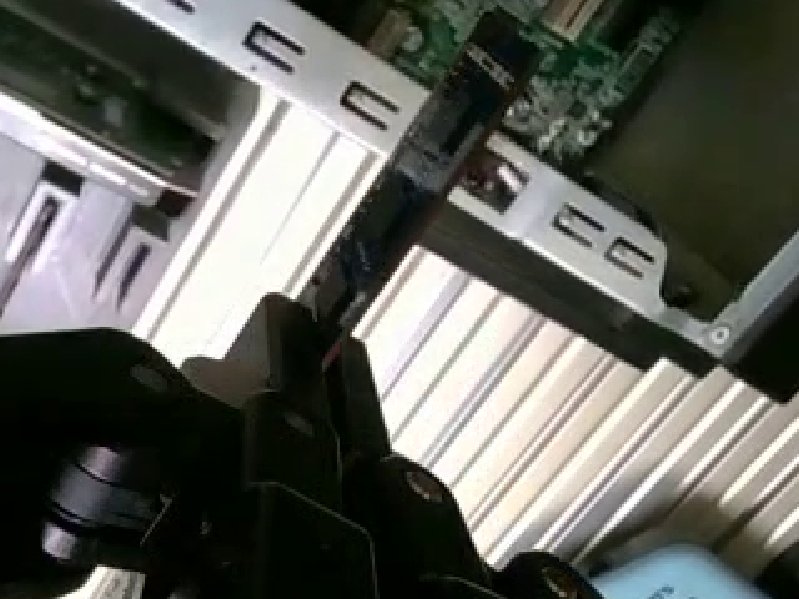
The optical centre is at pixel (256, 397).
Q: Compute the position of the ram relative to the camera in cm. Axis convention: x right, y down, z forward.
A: 2.0, -2.6, 14.8
